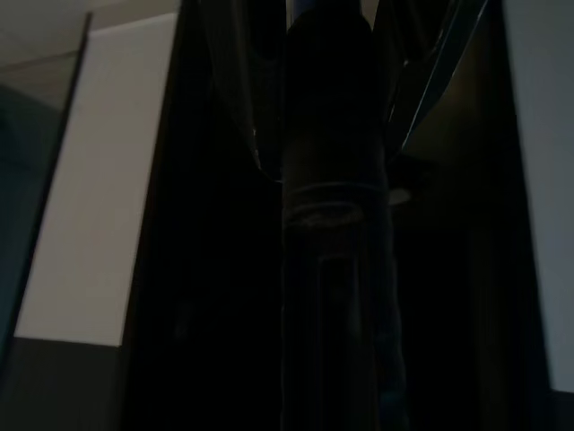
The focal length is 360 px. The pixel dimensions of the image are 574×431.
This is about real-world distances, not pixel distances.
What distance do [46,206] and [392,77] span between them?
0.975 meters

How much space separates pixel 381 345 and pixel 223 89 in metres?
0.056

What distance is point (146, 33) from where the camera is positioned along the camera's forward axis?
0.848 meters

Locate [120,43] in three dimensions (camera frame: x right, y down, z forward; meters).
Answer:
(-0.420, -0.445, 0.868)

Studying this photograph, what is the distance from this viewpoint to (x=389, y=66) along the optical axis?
71 millimetres

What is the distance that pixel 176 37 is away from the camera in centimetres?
81.6

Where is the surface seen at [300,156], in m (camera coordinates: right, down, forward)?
(0.002, -0.013, 0.072)

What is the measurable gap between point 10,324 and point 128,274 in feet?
1.119

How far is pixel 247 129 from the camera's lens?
0.078 meters

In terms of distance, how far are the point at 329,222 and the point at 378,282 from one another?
0.045 feet

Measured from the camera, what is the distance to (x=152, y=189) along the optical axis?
76.1cm

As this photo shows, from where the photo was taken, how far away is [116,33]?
88.0cm

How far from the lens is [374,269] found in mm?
62

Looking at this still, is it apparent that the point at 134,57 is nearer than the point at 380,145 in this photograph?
No

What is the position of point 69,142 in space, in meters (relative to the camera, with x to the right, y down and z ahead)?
(-0.538, -0.197, 0.855)

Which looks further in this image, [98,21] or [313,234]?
[98,21]

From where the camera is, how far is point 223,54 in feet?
0.209

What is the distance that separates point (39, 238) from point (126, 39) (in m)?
0.522

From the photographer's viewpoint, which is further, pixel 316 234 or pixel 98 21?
pixel 98 21

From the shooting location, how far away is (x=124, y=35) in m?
0.869
